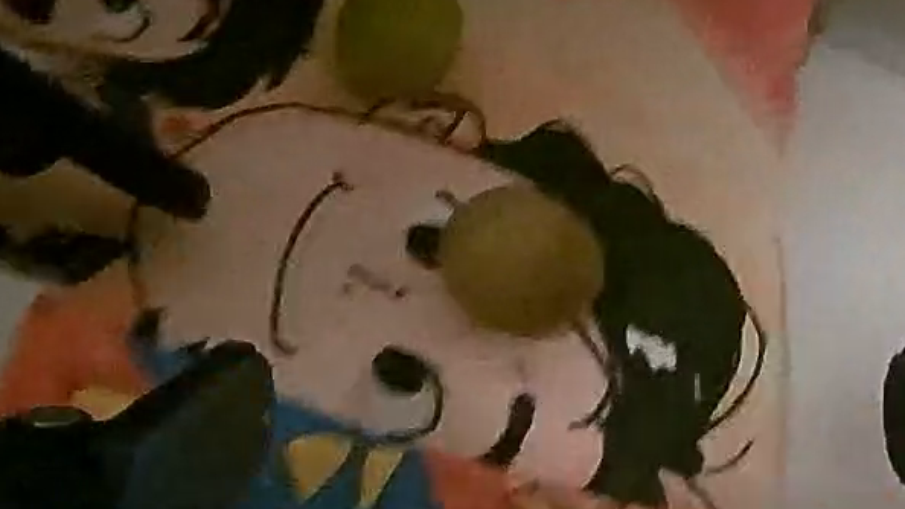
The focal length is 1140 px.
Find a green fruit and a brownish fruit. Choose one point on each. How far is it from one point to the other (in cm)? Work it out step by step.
Green fruit: at (396, 25), depth ≈ 24.0 cm
Brownish fruit: at (526, 256), depth ≈ 22.0 cm
Offset in the image plane ≈ 5.4 cm
Depth offset = 24.0 - 22.0 = 2.0 cm
Distance = √(offset in the image plane² + depth offset²) = √(5.4² + 2.0²) = 5.8 cm
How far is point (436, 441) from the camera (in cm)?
19.0
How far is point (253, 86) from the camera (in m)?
0.221
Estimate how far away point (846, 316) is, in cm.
23.8
